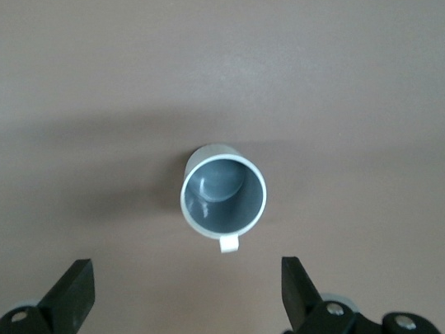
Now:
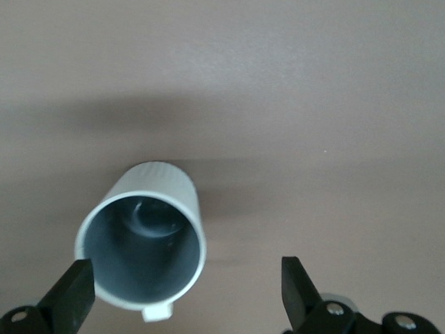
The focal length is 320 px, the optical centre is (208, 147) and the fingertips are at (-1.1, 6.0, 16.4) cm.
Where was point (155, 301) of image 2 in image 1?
[230, 232]
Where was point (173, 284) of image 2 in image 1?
[240, 222]
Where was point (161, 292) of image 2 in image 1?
[233, 227]
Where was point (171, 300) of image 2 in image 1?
[239, 233]
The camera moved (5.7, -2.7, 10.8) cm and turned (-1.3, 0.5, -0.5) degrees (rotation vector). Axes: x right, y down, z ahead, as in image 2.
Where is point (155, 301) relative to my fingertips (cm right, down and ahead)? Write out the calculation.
Same point in image 1: (230, 232)
Lens distortion: small
With the camera's turn undone = (230, 232) rotated by (1.3, -0.5, 0.5) degrees = (226, 224)
Shift in y = 224 − 301 = -77 px
Pixels from centre = 224 − 147 = 77 px
Depth = (focal length × move down − pixels from centre × move ahead) / shift = (320 × (-2.7) − 77 × 10.8) / (-77) = (-864 − 831.6) / (-77) = -1695.6 / (-77) = 22.0 cm
Right of the camera = (x − centre x) × depth / focal length = (155 − 208) × 22.0 / 320 = -3.6 cm
Down from the camera = (y − centre y) × depth / focal length = (301 − 147) × 22.0 / 320 = 10.6 cm
From the fingertips = (right, down, depth) − fingertips = (-3.6, 10.6, 22.0) − (-1.1, 6.0, 16.4) = (-2.5, 4.6, 5.6) cm
Between the fingers? no
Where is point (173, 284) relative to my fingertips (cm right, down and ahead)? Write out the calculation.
Same point in image 1: (240, 222)
Lens distortion: small
With the camera's turn undone = (240, 222) rotated by (1.3, -0.5, 0.5) degrees = (236, 215)
Shift in y = 215 − 284 = -69 px
Pixels from centre = 215 − 147 = 68 px
Depth = (focal length × move down − pixels from centre × move ahead) / shift = (320 × (-2.7) − 68 × 10.8) / (-69) = (-864 − 734.4) / (-69) = -1598.4 / (-69) = 23.2 cm
Right of the camera = (x − centre x) × depth / focal length = (173 − 208) × 23.2 / 320 = -2.5 cm
Down from the camera = (y − centre y) × depth / focal length = (284 − 147) × 23.2 / 320 = 9.9 cm
From the fingertips = (right, down, depth) − fingertips = (-2.5, 9.9, 23.2) − (-1.1, 6.0, 16.4) = (-1.4, 3.9, 6.8) cm
Between the fingers? no
